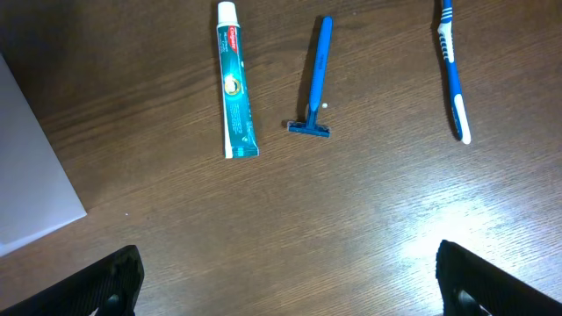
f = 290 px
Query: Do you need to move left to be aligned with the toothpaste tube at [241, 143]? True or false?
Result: true
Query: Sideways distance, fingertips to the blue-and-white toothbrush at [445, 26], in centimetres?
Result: right: 15.8 centimetres
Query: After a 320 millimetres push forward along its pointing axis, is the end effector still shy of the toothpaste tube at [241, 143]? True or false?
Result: false
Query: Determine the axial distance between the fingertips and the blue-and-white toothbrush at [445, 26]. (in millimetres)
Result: 227 millimetres
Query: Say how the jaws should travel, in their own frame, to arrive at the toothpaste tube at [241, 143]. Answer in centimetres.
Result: left: 3.8 centimetres / down: 3.4 centimetres / forward: 19.0 centimetres
